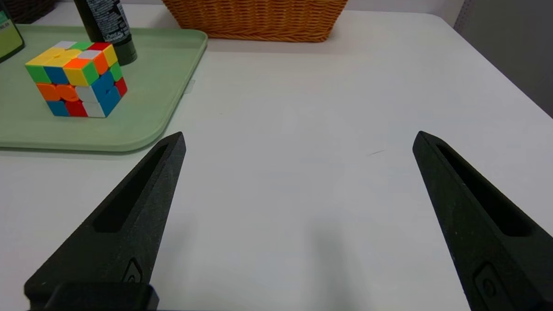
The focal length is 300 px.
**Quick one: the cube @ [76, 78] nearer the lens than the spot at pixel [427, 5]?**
yes

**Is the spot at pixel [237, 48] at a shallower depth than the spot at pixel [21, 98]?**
no

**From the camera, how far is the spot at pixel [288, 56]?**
About 40.2 cm.

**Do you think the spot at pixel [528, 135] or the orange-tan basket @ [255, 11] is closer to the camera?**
I'd say the spot at pixel [528, 135].

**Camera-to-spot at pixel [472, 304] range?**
Roughly 8.1 cm from the viewpoint.

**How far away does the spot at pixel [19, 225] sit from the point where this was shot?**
Roughly 20.6 cm.

